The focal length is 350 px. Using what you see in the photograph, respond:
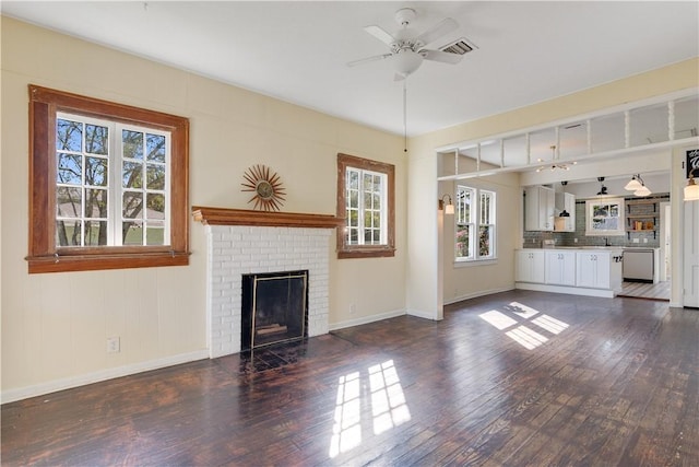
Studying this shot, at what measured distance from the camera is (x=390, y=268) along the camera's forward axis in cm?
571

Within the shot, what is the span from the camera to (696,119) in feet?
15.5

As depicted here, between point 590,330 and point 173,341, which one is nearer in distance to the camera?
point 173,341

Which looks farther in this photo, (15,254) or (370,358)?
(370,358)

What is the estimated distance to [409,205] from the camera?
5.91 metres

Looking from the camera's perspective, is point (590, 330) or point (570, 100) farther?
point (590, 330)

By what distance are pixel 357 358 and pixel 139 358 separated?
7.12 feet

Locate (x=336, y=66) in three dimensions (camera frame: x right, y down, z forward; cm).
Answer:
(-13, -169, 350)

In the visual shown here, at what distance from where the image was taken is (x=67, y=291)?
2977 mm

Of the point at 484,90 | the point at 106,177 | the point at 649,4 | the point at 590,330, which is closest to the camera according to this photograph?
the point at 649,4

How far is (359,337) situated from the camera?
4570mm

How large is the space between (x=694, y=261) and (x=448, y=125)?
490cm

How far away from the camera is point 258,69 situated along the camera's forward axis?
3594 mm

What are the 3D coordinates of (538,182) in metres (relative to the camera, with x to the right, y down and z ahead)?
(4.55, -1.23, 8.30)

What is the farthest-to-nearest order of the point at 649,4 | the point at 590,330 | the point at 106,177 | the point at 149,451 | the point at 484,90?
the point at 590,330, the point at 484,90, the point at 106,177, the point at 649,4, the point at 149,451

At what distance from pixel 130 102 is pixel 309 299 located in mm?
2913

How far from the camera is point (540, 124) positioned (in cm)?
432

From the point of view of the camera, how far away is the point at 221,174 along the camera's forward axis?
3.87 m

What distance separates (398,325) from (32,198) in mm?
4394

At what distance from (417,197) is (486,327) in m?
2.27

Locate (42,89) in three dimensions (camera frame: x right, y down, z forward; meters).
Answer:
(-2.56, -1.20, 2.88)

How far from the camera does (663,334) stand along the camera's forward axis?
15.1 feet

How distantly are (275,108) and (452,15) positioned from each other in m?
2.40
